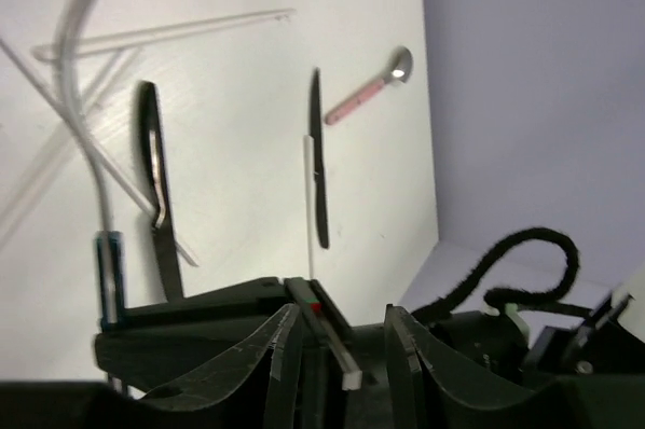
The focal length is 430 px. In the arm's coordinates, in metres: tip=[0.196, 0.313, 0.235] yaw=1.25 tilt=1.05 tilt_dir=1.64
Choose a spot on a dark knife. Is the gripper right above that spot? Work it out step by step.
Dark knife: pixel (149, 133)
Spot straight below the gripper: (27, 192)
Offset right in the picture ≈ 0.086 m
Offset up in the picture ≈ 0.018 m
Picture right, in the arm's axes = (cos(yaw), sin(yaw)) = (cos(1.25), sin(1.25)) = (0.315, 0.949)
Picture up, in the arm's axes = (-sin(yaw), cos(yaw)) = (-0.949, 0.315)
Move = offset right × picture right + offset up × picture up = 0.086 × (0.315, 0.949) + 0.018 × (-0.949, 0.315) = (0.010, 0.087) m
New position = tip + move = (0.196, 0.313) + (0.010, 0.087) = (0.206, 0.400) m
Length of the move = √(0.010² + 0.087²) = 0.088 m
Lined up (within 0.02 m)? 0.088 ≥ 0.02, so no
